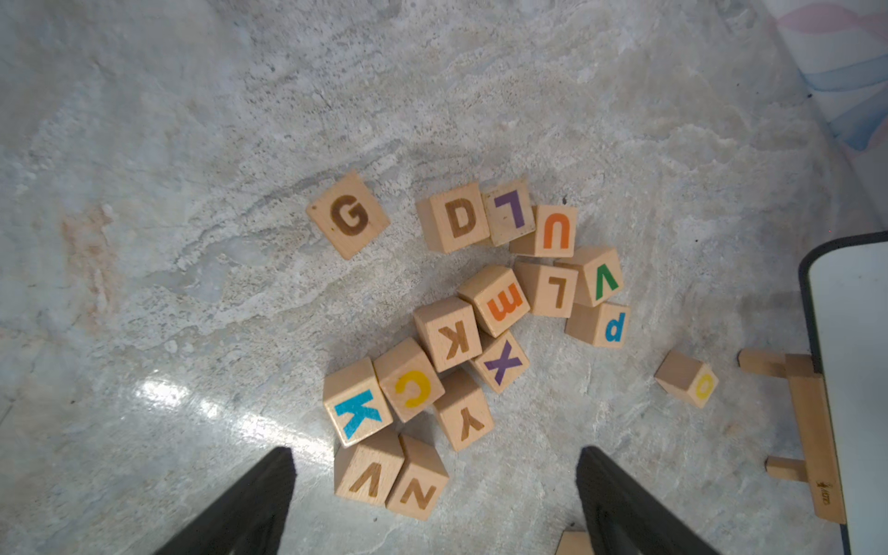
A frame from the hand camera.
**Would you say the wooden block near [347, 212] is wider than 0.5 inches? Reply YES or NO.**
YES

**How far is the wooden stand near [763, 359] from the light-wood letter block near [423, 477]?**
35.1 centimeters

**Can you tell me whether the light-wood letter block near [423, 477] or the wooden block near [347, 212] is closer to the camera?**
The wooden block

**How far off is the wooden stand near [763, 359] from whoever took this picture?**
30.4 centimeters

